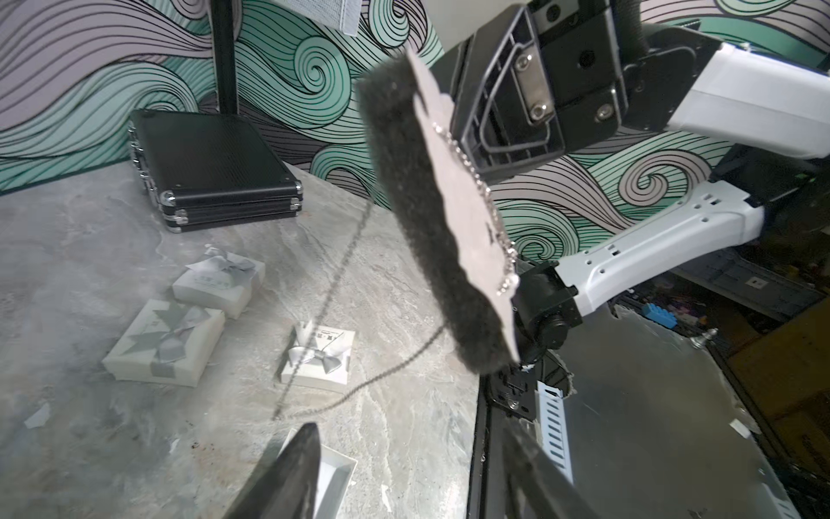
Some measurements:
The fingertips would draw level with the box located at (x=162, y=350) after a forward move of 0.15 m.
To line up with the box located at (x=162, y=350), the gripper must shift left.
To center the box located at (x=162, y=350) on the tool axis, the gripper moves 0.24 m left and 0.11 m down.
